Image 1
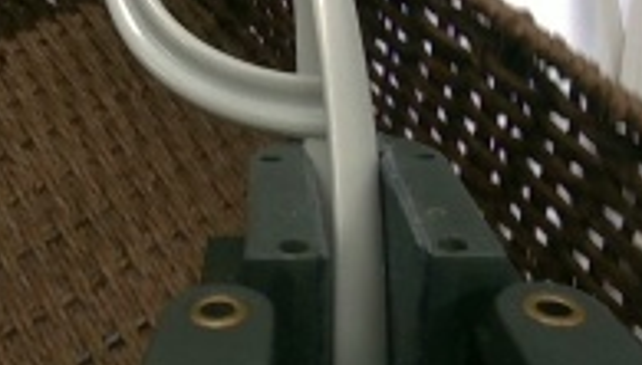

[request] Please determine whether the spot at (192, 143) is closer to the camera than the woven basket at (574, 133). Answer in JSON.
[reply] {"estimate": false}
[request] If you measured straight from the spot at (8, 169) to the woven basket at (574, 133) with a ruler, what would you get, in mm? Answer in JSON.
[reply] {"estimate_mm": 216}
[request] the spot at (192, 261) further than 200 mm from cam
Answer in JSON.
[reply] {"estimate": true}
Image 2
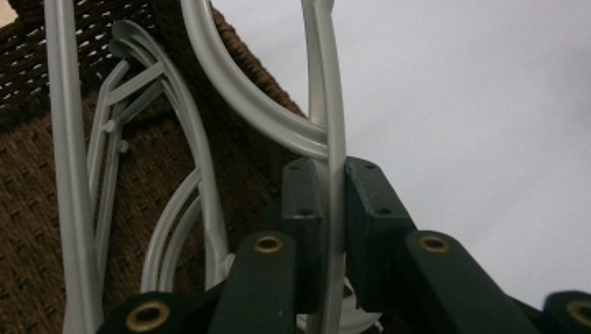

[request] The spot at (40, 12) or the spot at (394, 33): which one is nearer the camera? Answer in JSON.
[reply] {"estimate": "spot at (40, 12)"}
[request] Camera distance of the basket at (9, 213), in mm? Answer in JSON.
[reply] {"estimate_mm": 246}
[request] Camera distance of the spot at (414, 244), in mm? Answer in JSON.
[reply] {"estimate_mm": 68}
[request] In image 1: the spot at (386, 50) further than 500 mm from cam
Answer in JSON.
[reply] {"estimate": false}
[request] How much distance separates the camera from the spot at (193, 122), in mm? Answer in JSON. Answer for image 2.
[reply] {"estimate_mm": 250}
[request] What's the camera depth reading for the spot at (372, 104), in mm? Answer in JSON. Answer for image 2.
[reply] {"estimate_mm": 329}
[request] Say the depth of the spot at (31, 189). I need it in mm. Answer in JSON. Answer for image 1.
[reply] {"estimate_mm": 281}
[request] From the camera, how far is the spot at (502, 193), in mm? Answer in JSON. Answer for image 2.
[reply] {"estimate_mm": 305}
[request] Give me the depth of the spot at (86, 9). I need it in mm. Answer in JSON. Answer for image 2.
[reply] {"estimate_mm": 260}
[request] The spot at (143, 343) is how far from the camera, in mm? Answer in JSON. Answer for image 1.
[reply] {"estimate_mm": 249}
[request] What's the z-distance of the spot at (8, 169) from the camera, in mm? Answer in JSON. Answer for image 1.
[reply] {"estimate_mm": 286}
